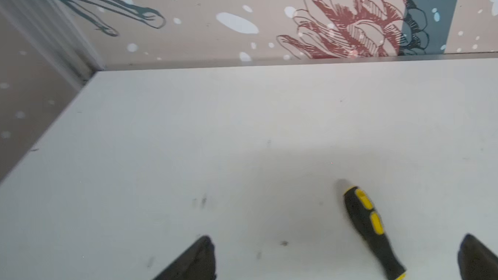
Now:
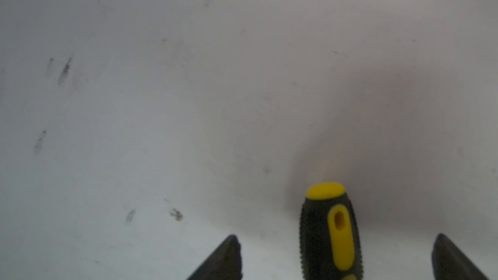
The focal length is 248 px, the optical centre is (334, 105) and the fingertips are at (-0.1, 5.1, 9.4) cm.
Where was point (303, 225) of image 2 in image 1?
[346, 202]
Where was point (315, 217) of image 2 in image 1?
[349, 194]
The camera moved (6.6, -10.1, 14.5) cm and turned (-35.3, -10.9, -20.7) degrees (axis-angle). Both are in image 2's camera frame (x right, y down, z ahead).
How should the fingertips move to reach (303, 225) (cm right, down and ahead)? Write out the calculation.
In image 1: (346, 202)
Lens distortion: small
Corrected for the turn = (346, 202) rotated by (35.3, 10.9, 20.7) degrees = (386, 53)
Shift in y = 53 - 225 = -172 px
Pixels from centre = 53 - 105 = -52 px
Depth = (focal length · move down - pixels from centre · move ahead) / shift = (248 · (-10.1) - (-52) · 14.5) / (-172) = (-2504.8 - (-754)) / (-172) = -1750.8 / (-172) = 10.2 cm
Right of the camera ≈ -1.3 cm
Down from the camera ≈ 4.6 cm
From the fingertips = (right, down, depth) - fingertips = (-1.3, 4.6, 10.2) - (-0.1, 5.1, 9.4) = (-1.2, -0.5, 0.8) cm
Would the fingertips close on that exact spot? maybe
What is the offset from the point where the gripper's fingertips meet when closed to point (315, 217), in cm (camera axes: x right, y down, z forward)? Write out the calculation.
In image 1: (349, 194)
Lens distortion: small
Corrected for the turn = (349, 194) rotated by (35.3, 10.9, 20.7) degrees = (392, 48)
Shift in y = 48 - 217 = -169 px
Pixels from centre = 48 - 105 = -57 px
Depth = (focal length · move down - pixels from centre · move ahead) / shift = (248 · (-10.1) - (-57) · 14.5) / (-169) = (-2504.8 - (-826.5)) / (-169) = -1678.3 / (-169) = 9.9 cm
Right of the camera ≈ -0.8 cm
Down from the camera ≈ 4.2 cm
From the fingertips = (right, down, depth) - fingertips = (-0.8, 4.2, 9.9) - (-0.1, 5.1, 9.4) = (-0.7, -0.9, 0.5) cm
Would the fingertips close on that exact spot? maybe
